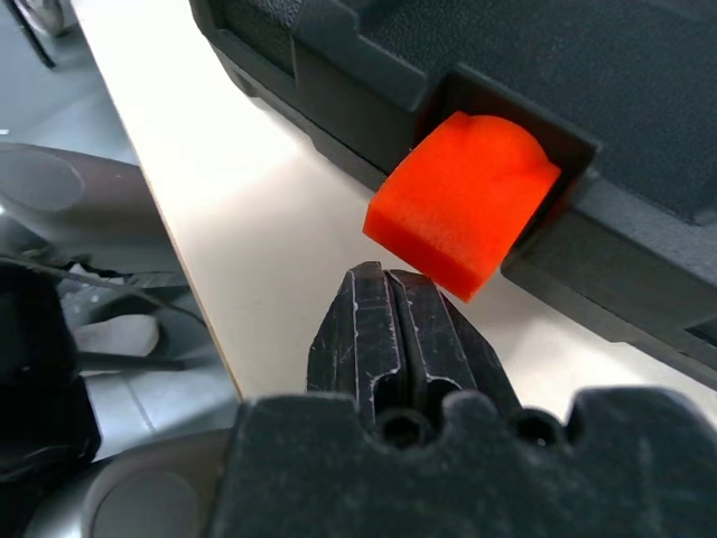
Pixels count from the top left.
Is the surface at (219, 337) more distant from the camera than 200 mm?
no
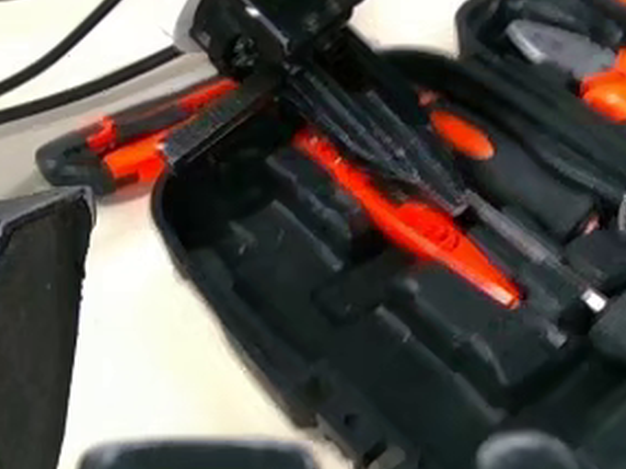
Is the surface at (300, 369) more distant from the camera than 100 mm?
yes
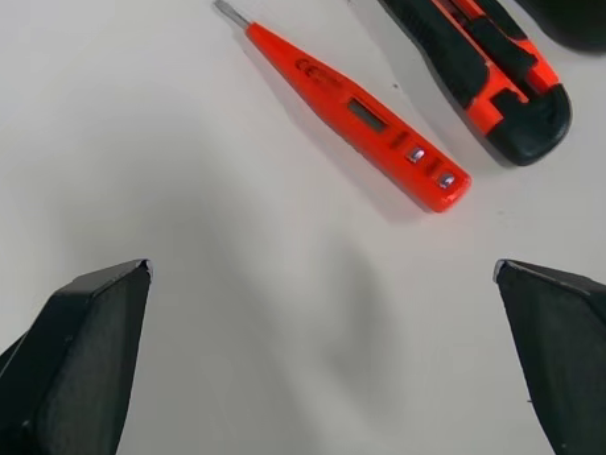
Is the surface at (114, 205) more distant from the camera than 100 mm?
yes
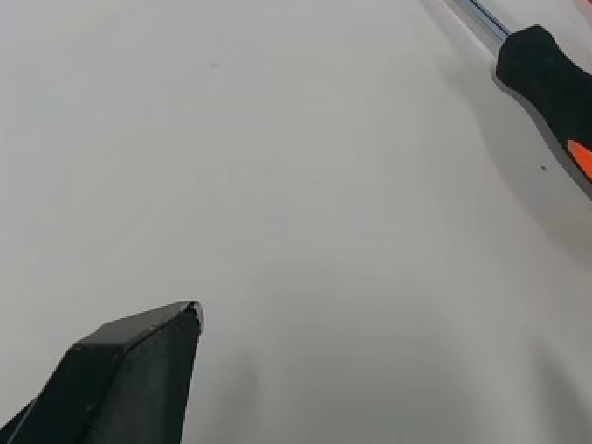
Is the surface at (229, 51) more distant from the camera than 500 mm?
no
